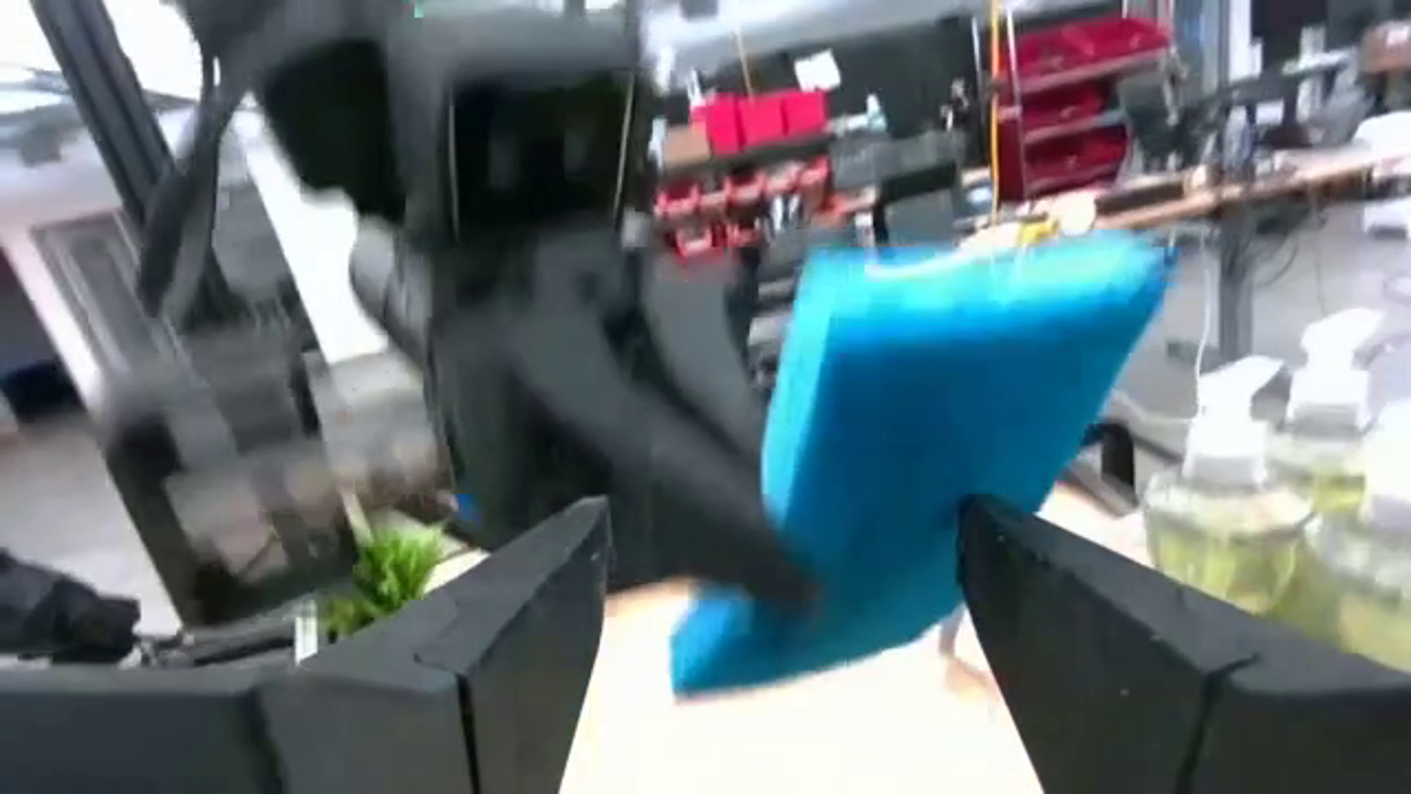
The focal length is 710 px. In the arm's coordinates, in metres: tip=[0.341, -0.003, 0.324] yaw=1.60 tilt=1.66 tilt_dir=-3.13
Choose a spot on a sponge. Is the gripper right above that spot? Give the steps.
Sponge: pixel (949, 420)
Going straight down, the gripper lands at: (777, 520)
Error right in the picture ~ 0.026 m
Error up in the picture ~ -0.010 m, after correcting for the viewing angle (in raw pixels, the point is above the landing spot)
Picture right, in the arm's axes = (cos(yaw), sin(yaw)) = (cos(1.60), sin(1.60)) = (-0.029, 1.000)
Picture up, in the arm's axes = (-sin(yaw), cos(yaw)) = (-1.000, -0.029)
Move = error right * picture right + error up * picture up = 0.026 * (-0.029, 1.000) + (-0.010) * (-1.000, -0.029) = (0.009, 0.026) m
Goal = tip + move = (0.341, -0.003) + (0.009, 0.026) = (0.350, 0.023) m
Length of the move = sqrt(0.009**2 + 0.026**2) = 0.028 m
Lined up (within 0.02 m)? 0.028 >= 0.02, so no
